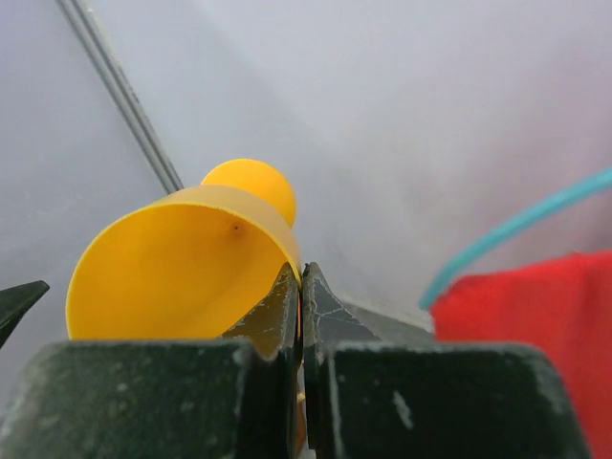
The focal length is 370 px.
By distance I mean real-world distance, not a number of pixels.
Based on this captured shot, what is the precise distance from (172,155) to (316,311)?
2.518 feet

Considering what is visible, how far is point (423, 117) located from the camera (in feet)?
1.352

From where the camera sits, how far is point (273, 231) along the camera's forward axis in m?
0.127

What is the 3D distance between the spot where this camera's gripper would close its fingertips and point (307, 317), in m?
0.059

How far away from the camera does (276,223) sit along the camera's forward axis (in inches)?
5.50

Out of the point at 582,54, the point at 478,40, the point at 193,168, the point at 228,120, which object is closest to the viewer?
the point at 582,54

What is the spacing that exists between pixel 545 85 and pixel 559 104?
0.022m

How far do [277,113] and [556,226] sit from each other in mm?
377

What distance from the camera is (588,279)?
23.8 centimetres

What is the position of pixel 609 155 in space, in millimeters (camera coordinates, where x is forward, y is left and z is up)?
(339, -279, 69)

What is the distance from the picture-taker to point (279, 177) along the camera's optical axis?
10.93 inches

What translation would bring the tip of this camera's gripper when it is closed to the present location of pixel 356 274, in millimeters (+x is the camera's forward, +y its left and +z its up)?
(527, -93, -63)

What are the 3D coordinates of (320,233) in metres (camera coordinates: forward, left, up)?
(0.656, -0.026, -0.005)

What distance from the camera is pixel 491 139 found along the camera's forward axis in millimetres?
386

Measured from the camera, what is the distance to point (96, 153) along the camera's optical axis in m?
0.712

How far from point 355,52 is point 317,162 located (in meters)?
0.173

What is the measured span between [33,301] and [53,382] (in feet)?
1.218

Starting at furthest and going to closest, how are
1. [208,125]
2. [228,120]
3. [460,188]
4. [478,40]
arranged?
[208,125], [228,120], [460,188], [478,40]

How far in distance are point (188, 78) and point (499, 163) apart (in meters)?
0.476

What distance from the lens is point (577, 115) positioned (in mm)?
333

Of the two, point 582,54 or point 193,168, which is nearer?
point 582,54

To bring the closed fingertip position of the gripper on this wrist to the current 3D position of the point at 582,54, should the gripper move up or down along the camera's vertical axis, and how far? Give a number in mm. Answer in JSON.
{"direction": "up", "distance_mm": 162}

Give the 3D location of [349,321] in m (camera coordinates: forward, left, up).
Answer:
(0.088, -0.010, -0.021)

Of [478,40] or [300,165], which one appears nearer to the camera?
[478,40]

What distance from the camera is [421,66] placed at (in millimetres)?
378

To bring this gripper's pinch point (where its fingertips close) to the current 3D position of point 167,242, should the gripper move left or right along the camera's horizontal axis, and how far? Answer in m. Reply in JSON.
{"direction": "left", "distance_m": 0.060}

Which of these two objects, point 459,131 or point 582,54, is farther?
point 459,131
